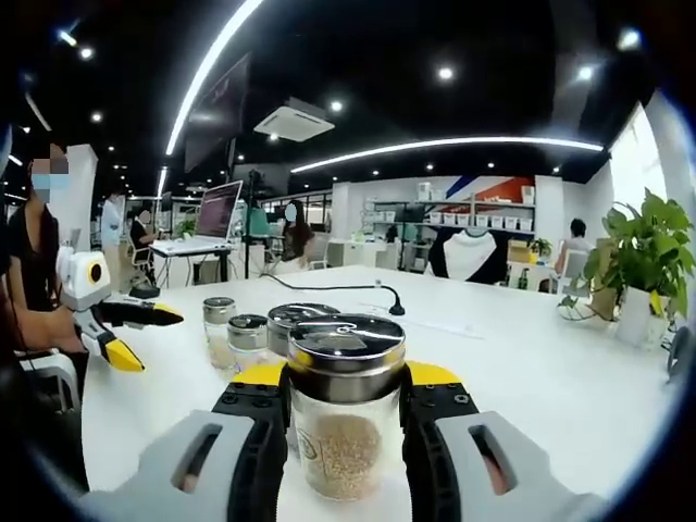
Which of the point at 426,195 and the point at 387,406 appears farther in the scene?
the point at 426,195

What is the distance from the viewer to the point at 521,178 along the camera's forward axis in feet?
12.06

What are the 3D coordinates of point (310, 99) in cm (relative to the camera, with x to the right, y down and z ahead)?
(-51.1, -232.3, 269.4)

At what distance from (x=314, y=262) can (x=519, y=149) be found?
178.69 inches

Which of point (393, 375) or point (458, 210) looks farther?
point (458, 210)

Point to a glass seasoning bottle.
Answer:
(346, 435)

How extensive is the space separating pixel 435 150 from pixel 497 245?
436.4cm

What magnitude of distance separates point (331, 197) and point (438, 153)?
2876 mm

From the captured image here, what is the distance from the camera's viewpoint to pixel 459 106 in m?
2.46

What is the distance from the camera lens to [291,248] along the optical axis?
246.5cm

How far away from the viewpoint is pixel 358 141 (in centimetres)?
416.1

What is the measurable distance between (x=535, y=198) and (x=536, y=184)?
0.33m

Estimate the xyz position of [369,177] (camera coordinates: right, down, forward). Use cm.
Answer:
(60.4, -215.5, 569.4)

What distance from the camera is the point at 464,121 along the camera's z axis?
283.1 centimetres

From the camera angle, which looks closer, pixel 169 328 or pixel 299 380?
pixel 299 380

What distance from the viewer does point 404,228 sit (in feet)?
12.32

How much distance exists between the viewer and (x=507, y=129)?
269.6 cm

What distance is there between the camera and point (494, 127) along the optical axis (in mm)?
2773

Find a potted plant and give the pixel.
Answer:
(642, 261)
